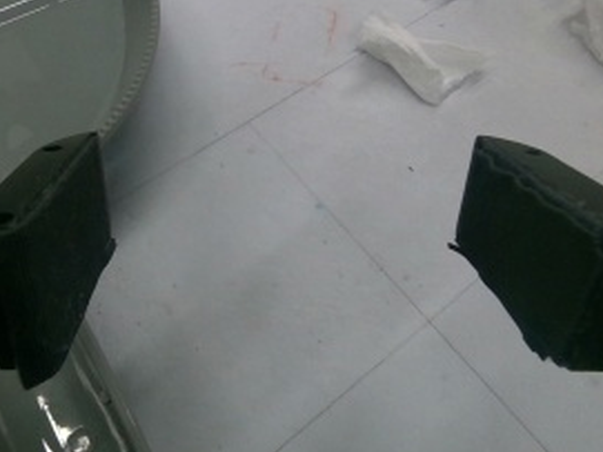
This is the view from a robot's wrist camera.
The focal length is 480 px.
For the spot at 417,110 versus the spot at 123,323, closer to the camera is the spot at 123,323.
In camera coordinates, the spot at 61,103 has a depth of 17.5 cm.
The distance separating the spot at 123,323 and the spot at 208,136 is roughly 7.2 cm.
The spot at 208,136 is farther from the camera than the spot at 143,366 by 3.5 cm.
From the lens, the spot at 132,246 is about 15.4 cm away.
The spot at 383,301 and the spot at 143,366 are 7.5 cm apart.
The spot at 383,301 has a depth from the camera of 15.3 cm.
